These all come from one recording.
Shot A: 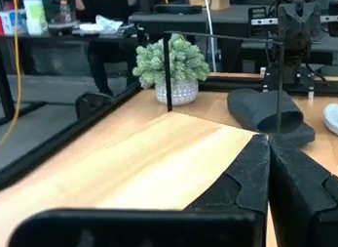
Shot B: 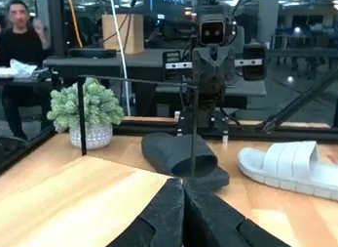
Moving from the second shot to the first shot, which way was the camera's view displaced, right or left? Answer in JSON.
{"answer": "left"}
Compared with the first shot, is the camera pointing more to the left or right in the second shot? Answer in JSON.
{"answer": "right"}
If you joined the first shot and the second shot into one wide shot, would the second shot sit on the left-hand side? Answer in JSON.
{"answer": "no"}
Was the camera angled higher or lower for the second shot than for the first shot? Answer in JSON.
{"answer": "higher"}
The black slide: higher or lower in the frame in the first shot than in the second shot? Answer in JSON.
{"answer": "higher"}
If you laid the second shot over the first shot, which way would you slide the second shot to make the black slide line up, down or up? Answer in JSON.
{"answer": "up"}
